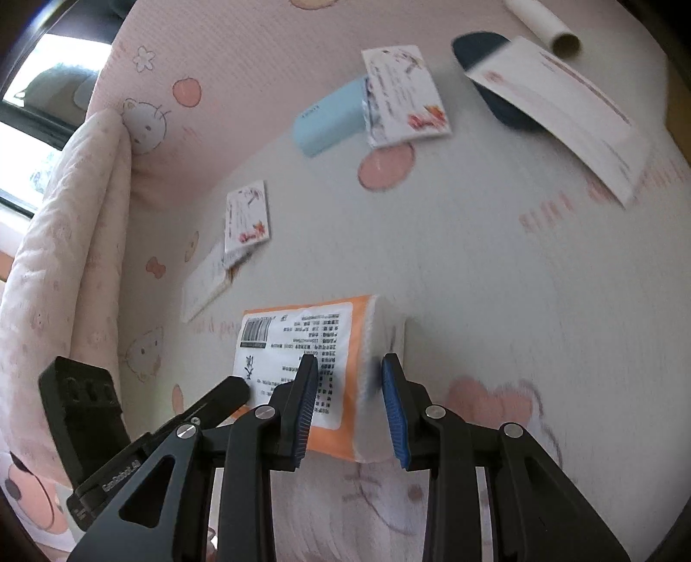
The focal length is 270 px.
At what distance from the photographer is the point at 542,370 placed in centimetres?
10.4

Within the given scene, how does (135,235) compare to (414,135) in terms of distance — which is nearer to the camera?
(414,135)

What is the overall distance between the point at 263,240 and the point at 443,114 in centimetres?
21.6

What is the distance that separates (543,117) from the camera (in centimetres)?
10.6

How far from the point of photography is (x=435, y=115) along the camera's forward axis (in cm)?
17.3

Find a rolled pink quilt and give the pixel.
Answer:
[64, 260]

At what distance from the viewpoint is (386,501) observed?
12.7 centimetres

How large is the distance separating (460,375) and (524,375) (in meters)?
0.037

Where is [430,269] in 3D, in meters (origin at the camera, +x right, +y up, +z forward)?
(0.051, 0.014, 0.160)

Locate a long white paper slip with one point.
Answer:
(561,113)

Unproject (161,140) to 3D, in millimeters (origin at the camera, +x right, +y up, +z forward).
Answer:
(-384, 311, 378)

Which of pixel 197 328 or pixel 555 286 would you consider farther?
pixel 197 328

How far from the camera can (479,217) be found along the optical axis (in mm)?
148

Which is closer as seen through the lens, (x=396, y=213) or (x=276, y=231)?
(x=396, y=213)

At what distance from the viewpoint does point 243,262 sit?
0.296 meters

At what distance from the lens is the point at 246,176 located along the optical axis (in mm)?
372

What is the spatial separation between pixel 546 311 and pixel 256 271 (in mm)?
261

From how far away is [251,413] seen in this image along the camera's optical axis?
3.01 inches

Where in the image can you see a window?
(38,56)

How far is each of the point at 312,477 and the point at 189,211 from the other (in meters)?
0.578
